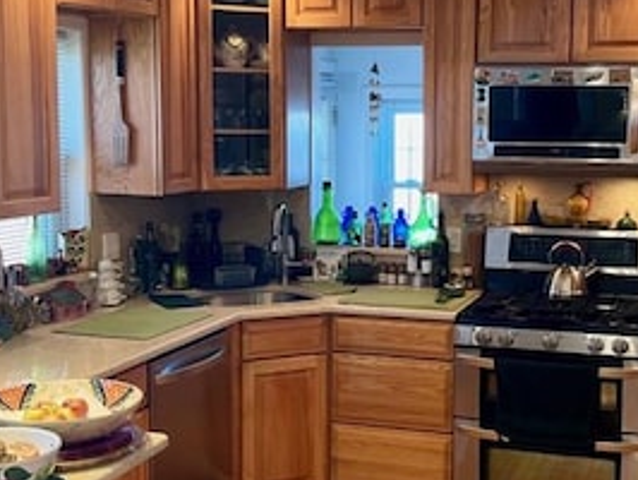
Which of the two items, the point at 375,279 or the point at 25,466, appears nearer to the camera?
the point at 25,466

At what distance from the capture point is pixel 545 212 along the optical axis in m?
4.58

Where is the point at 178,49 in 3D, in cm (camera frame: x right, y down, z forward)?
(-55, -75, 423)

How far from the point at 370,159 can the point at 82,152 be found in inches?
51.5

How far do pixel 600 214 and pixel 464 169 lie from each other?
25.7 inches

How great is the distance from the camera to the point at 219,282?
4634 millimetres

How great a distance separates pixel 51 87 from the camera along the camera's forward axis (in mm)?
3482

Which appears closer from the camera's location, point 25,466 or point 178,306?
point 25,466

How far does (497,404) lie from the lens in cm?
401

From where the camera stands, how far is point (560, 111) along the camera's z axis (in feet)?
13.7

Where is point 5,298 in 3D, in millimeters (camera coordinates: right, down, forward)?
(-1088, 205, 3790)

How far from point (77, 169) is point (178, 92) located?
0.50 meters

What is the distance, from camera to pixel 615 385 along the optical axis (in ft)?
12.6

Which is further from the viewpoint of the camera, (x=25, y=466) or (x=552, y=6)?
(x=552, y=6)

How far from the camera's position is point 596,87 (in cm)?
412

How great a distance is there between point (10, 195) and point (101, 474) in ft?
4.15

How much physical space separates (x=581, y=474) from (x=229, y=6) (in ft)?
7.74

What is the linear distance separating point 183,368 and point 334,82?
1699 mm

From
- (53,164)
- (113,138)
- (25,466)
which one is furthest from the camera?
(113,138)

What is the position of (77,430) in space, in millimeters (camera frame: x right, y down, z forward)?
(-526, 419, 2371)

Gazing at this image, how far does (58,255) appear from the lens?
13.7 feet

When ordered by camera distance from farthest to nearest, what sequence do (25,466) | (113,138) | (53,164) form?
(113,138), (53,164), (25,466)

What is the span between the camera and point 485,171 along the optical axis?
4586 mm
